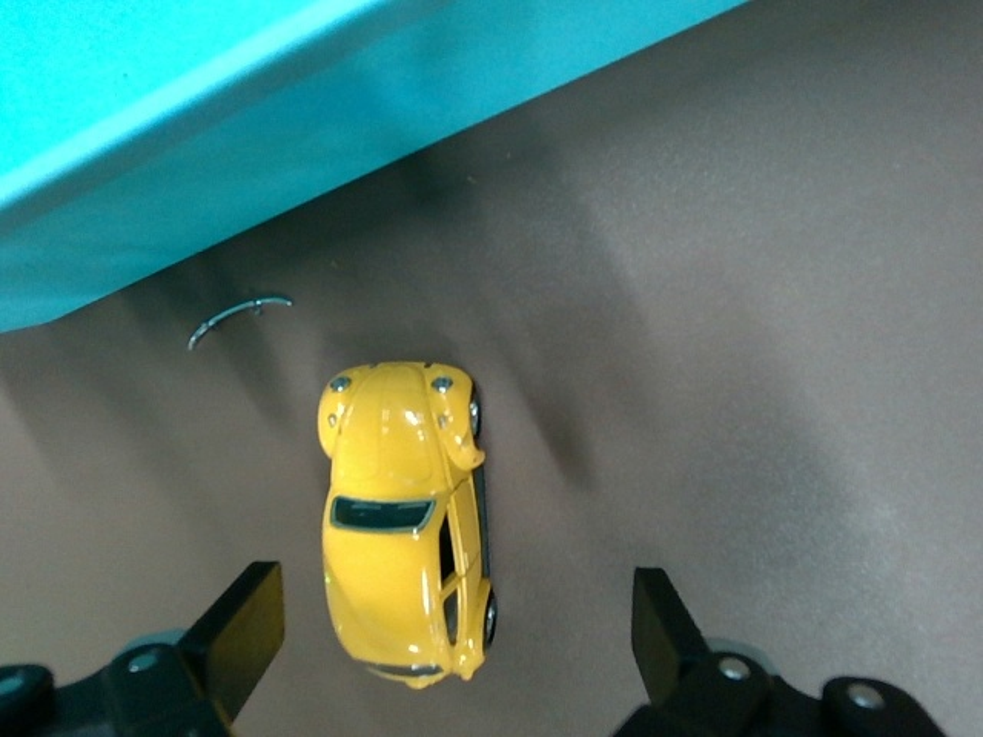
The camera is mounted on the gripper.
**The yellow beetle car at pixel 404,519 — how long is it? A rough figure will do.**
About 4 in.

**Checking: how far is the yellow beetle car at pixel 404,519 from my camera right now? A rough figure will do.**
About 7 in.

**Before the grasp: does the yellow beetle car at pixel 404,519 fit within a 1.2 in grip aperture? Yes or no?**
No.

